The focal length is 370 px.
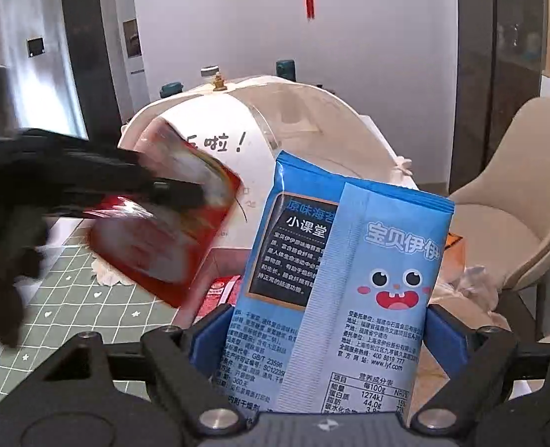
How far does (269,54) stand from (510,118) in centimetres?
130.0

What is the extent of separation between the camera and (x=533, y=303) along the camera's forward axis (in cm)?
120.2

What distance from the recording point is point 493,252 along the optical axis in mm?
1059

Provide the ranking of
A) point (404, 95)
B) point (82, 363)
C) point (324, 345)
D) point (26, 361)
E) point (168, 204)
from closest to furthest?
1. point (82, 363)
2. point (324, 345)
3. point (168, 204)
4. point (26, 361)
5. point (404, 95)

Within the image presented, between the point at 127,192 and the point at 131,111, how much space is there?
435.8cm

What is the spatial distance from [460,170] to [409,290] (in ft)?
7.25

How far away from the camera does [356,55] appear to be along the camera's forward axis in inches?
74.13

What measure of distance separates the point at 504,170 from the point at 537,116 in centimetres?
24.5

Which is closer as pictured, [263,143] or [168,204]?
[168,204]

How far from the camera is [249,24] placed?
1.81 metres

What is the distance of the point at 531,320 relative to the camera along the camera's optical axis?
1207 mm

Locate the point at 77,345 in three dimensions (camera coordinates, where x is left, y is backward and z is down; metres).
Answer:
(0.051, -0.081, 0.030)

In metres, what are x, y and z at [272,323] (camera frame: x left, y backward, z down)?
(0.001, -0.124, 0.034)

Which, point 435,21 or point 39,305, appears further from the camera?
point 435,21

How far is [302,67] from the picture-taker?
1939mm

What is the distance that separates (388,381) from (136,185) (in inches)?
7.01

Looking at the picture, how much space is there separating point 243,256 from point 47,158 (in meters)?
0.38

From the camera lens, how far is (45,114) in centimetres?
254.8

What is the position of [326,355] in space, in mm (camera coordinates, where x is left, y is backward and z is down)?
(-17, -119, 45)

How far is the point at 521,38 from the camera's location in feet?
3.74

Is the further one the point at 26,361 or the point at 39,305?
the point at 39,305

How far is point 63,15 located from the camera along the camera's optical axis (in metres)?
2.68

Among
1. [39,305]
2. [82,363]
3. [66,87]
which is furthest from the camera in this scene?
[66,87]
